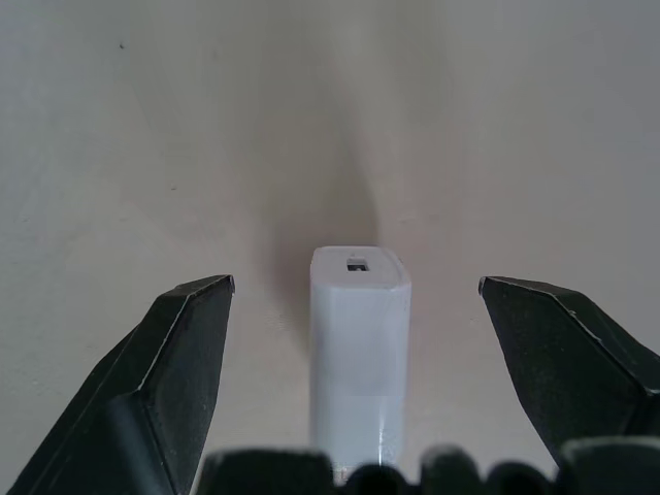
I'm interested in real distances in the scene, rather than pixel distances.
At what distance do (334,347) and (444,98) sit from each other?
7.6 centimetres

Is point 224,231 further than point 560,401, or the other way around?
point 224,231

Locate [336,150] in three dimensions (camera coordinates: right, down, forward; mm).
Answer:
(4, -28, 117)

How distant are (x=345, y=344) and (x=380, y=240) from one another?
0.043 metres

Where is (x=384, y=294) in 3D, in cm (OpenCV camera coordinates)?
(1.4, 1.1, 9.6)

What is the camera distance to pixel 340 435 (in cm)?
9.0

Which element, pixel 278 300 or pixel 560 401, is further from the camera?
pixel 278 300

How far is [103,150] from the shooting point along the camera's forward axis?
0.372 feet

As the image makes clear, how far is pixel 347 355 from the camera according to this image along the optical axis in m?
0.089

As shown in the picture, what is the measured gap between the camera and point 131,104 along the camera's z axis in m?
0.110

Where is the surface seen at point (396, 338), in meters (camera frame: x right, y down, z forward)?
(0.017, 0.021, 0.094)

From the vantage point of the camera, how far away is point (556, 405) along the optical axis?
75 millimetres

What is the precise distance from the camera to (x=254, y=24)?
0.348 feet

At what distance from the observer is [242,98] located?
0.364 ft

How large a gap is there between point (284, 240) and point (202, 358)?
51mm

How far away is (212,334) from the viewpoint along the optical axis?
88 millimetres

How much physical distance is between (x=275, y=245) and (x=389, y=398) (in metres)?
0.056

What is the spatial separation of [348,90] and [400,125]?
0.70 inches

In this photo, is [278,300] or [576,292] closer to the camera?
[576,292]

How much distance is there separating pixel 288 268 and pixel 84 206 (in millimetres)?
62

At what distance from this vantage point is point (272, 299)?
127 millimetres
